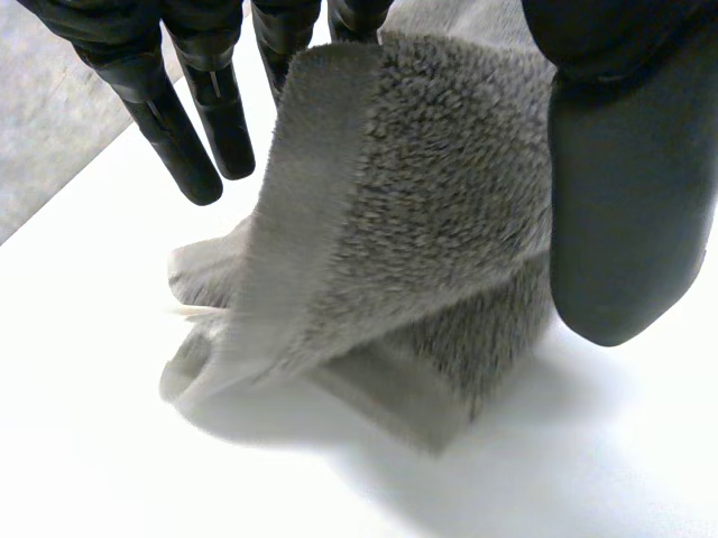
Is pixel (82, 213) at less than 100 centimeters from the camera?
yes

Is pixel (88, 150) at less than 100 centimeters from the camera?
yes

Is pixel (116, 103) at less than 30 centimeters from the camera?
no

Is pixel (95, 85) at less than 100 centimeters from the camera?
yes

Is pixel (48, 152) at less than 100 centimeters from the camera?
yes

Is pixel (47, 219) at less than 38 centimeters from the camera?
no

